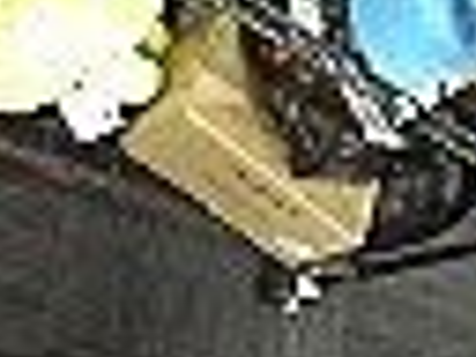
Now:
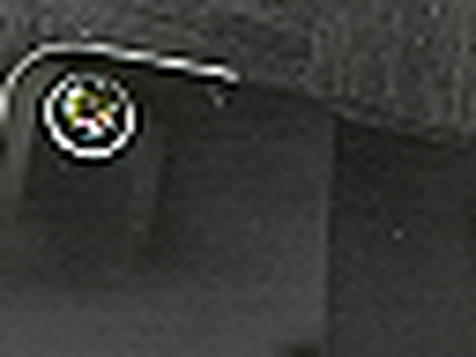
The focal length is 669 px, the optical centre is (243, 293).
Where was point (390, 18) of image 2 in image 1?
[111, 273]
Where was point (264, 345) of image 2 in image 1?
out of view
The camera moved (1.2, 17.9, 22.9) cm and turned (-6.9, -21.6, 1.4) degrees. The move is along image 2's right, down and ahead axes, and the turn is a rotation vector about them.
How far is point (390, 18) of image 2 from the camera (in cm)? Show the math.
In image 1: (111, 273)
Lens distortion: small
Without the rotation = (111, 273) rotated by (6.9, 21.6, -1.4) degrees = (365, 191)
Shift in y = 191 - 18 = 173 px
Pixels from centre = 191 - 293 = -102 px
Depth = (focal length * move down - pixels from centre * move ahead) / shift = (669 * 17.9 - (-102) * 22.9) / 173 = (11975.1 - (-2335.8)) / 173 = 14310.9 / 173 = 82.7 cm
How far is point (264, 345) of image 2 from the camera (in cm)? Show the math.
In image 1: out of view, so can't triangulate
Depth by eye ≈ 43.6 cm
